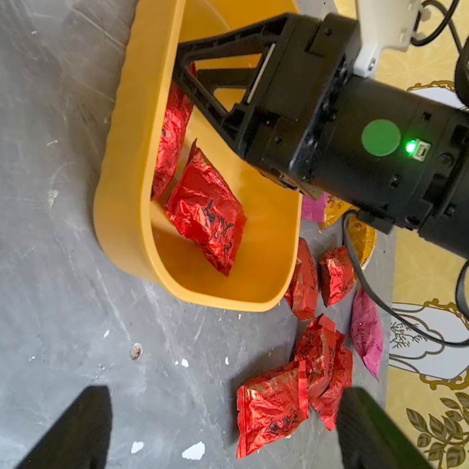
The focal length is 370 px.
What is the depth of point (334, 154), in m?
0.175
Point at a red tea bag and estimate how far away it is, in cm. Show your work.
Location: (272, 397)
Edge pixels: (254, 378), (283, 437)
Apparent size = sqrt((283 - 254)**2 + (437 - 378)**2) = 66 px
Actual size ~ 6.0 cm
Depth = focal length * actual size / apparent size = 370 * 6.0 / 66 = 33.6 cm
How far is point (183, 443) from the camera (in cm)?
28.3
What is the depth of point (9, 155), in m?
0.194
